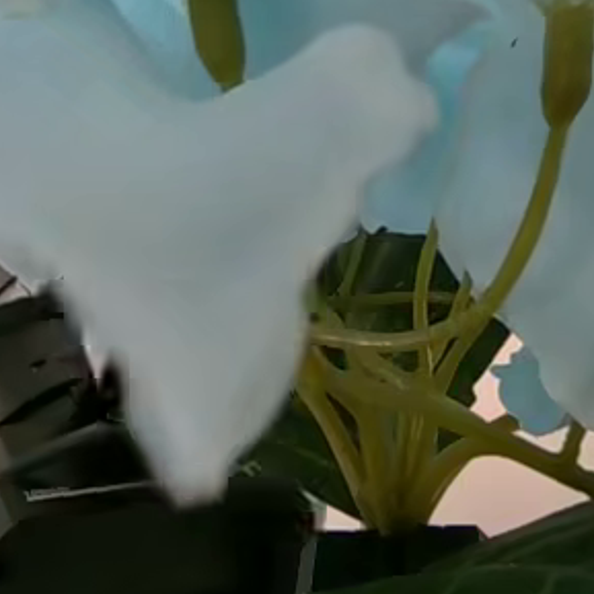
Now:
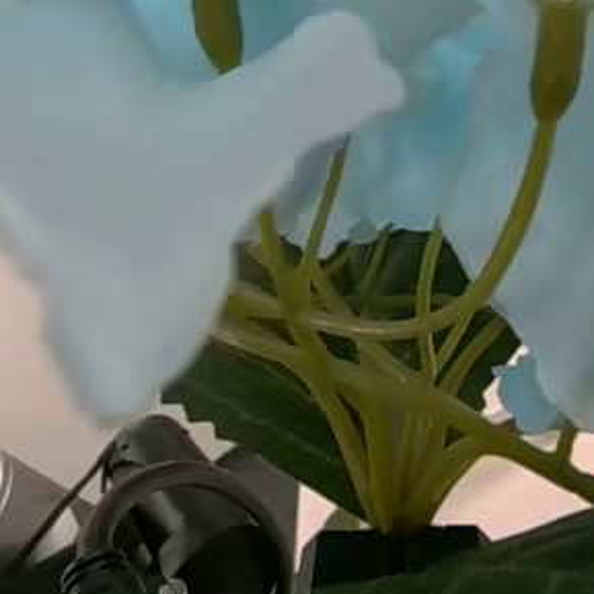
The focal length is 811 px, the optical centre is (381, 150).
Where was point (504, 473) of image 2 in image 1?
hidden
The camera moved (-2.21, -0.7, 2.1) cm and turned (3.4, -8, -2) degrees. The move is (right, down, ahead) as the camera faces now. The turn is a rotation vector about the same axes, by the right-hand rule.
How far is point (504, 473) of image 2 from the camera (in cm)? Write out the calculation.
Match in image 1: hidden, so can't triangulate
Depth by eye ≈ 59.2 cm
